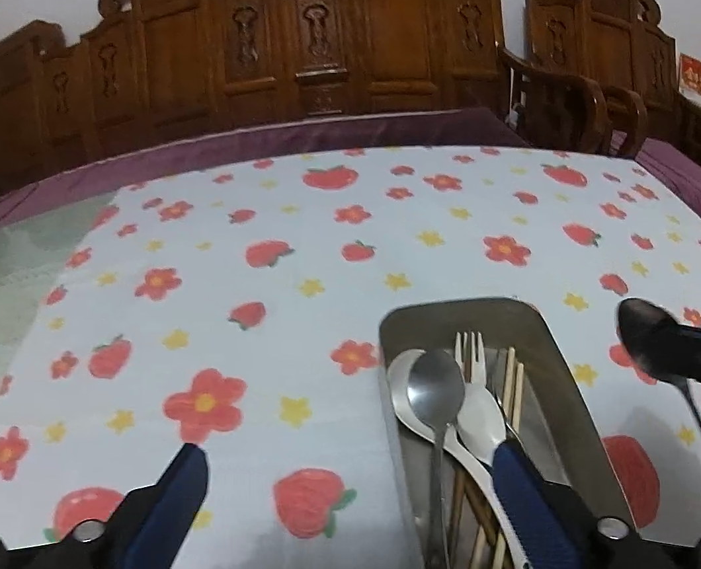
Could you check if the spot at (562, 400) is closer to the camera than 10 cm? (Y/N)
N
